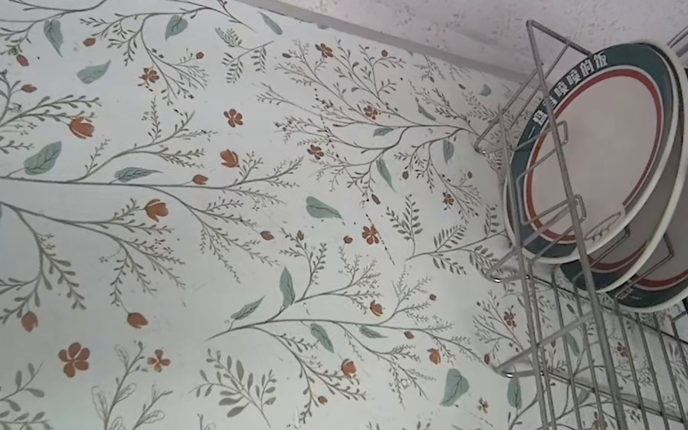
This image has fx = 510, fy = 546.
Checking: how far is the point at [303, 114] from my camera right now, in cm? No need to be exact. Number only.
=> 45
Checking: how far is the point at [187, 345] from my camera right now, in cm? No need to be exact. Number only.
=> 30
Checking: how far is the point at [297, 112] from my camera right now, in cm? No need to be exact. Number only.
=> 45
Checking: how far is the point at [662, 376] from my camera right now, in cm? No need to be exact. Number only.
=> 52
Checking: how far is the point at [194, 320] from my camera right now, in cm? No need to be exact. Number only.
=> 31
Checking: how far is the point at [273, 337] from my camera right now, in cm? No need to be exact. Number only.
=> 33
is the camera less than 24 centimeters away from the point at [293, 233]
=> Nope.
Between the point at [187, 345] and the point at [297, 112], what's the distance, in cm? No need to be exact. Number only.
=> 22
